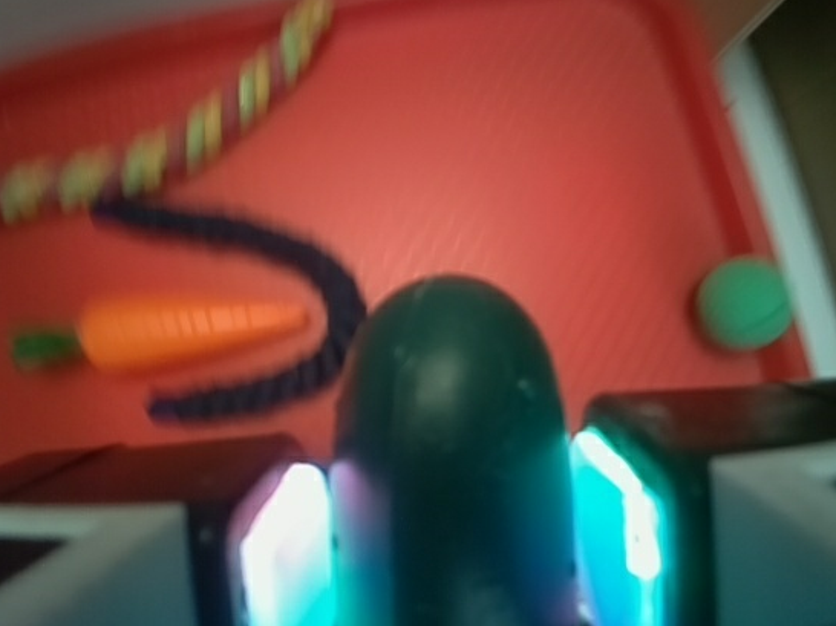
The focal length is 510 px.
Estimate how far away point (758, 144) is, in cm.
26.1
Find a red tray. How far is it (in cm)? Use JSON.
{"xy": [509, 123], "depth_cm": 24.8}
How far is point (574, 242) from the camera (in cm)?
24.3
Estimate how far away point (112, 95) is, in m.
0.233
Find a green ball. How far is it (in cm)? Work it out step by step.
Pixel: (743, 300)
Edge pixels: (698, 315), (786, 293)
Size in pixels = √((786 - 698)² + (315 - 293)²) = 91 px
Real size ≈ 3.8 cm
Distance = focal length × real size / size in pixels = 510 × 3.8 / 91 = 21.3 cm
